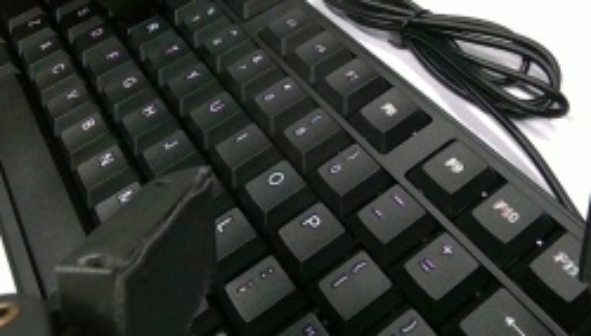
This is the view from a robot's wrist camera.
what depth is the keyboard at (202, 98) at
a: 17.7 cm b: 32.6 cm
a
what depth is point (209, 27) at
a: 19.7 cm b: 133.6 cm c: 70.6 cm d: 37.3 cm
a
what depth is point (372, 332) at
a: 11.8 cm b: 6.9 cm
a
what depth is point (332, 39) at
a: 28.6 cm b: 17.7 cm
b
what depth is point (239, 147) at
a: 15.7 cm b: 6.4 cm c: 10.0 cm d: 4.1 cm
a
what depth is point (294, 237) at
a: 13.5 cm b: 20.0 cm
a
